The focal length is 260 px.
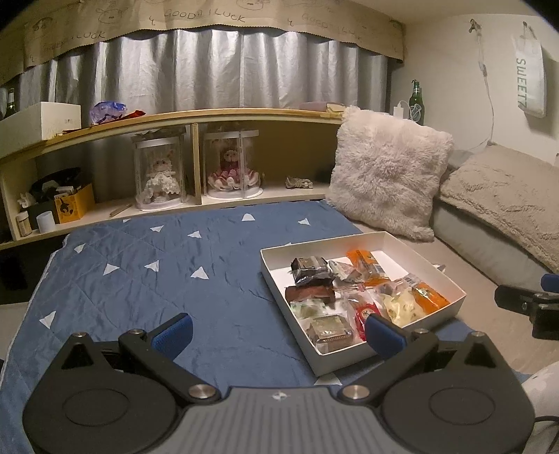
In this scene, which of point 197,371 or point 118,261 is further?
point 118,261

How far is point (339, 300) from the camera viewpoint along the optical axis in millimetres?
457

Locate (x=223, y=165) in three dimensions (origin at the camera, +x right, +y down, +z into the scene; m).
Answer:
(-0.185, -0.302, 0.827)

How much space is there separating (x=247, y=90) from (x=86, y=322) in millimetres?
1000

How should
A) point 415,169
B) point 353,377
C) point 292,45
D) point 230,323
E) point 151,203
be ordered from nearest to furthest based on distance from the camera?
1. point 353,377
2. point 230,323
3. point 415,169
4. point 151,203
5. point 292,45

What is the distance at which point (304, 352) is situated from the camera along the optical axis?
1.152ft

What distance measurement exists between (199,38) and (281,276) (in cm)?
97.6

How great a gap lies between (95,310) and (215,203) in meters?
0.495

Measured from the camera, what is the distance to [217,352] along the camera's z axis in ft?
1.156

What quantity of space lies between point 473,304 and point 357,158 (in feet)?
1.686

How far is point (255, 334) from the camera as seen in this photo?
0.392 metres

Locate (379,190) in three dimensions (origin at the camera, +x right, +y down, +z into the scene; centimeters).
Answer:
(28.8, -18.5, 69.6)

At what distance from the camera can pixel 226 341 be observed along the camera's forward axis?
1.221 feet

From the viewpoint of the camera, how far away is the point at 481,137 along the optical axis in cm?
74.4

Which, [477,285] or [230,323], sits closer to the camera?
[230,323]

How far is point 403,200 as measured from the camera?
0.677 metres

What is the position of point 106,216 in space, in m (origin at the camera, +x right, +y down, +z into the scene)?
(-0.550, -0.123, 0.694)

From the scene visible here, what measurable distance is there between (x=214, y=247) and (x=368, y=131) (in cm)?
55.6

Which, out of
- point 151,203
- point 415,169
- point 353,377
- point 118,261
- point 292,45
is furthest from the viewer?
point 292,45

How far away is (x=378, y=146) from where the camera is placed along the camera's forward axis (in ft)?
2.221

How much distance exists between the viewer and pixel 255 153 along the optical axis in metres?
0.824

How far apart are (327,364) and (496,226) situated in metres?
0.591

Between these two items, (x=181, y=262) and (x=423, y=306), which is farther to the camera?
(x=181, y=262)
